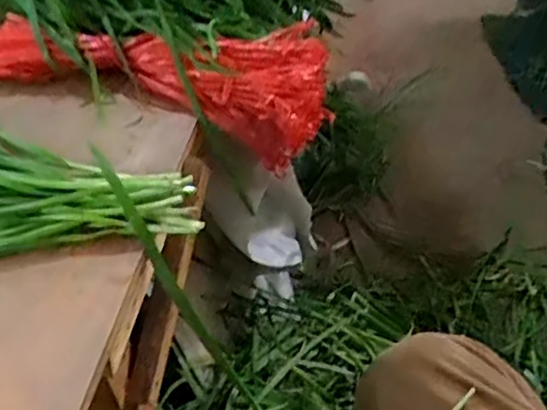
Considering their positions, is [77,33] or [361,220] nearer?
[77,33]

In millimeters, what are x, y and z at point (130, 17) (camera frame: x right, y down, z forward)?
(-133, -173, 567)

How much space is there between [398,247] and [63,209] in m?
0.643

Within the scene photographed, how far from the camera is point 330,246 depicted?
0.973 meters

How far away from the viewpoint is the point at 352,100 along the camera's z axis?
41.21 inches

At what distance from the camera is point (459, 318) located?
862mm

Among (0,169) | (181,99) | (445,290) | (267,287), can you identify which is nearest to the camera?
(0,169)

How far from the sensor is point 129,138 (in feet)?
1.733

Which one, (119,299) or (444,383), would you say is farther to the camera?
(444,383)

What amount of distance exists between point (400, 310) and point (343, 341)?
208mm

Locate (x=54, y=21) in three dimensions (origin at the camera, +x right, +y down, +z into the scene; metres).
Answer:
(-0.208, -0.174, 0.579)

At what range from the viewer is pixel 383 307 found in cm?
85.3

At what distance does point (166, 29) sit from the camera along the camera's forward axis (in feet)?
1.804

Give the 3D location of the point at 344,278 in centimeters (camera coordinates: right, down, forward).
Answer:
(11.1, 11.6, 96.3)

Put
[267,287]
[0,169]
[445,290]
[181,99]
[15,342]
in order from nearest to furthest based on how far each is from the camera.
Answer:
[15,342] < [0,169] < [181,99] < [267,287] < [445,290]

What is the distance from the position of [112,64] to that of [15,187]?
0.171m

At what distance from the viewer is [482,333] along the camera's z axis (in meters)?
0.856

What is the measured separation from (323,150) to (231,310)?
0.344 metres

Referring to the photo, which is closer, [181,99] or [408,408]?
[408,408]

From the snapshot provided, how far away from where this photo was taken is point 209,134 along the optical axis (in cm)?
54.2

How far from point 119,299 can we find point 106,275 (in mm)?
22

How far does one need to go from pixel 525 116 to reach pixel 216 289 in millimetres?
665

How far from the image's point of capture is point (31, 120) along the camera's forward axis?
0.578 metres
